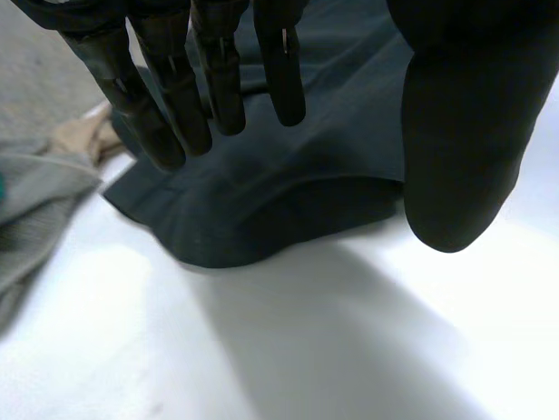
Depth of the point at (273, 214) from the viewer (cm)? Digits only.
22.0

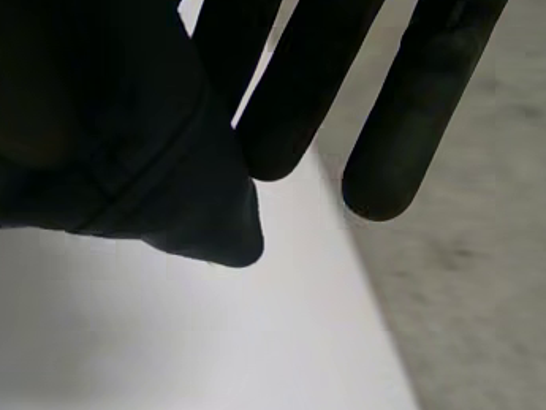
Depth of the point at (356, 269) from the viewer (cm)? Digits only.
49.6

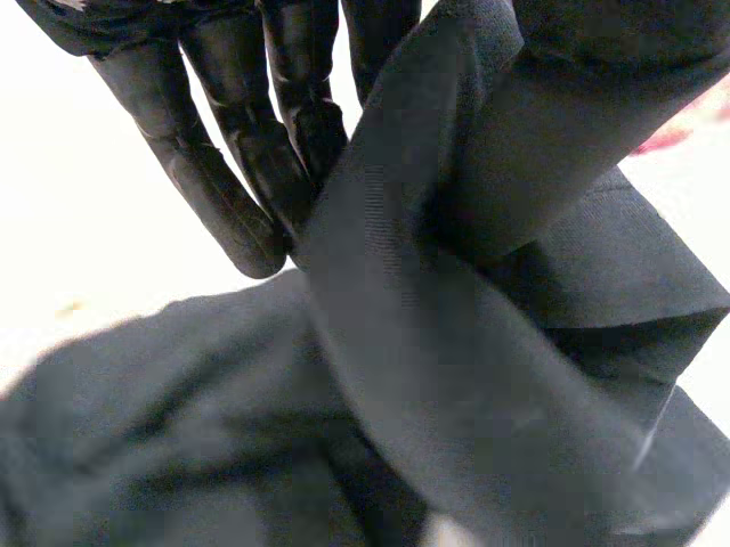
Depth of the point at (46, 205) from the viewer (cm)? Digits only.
54.5

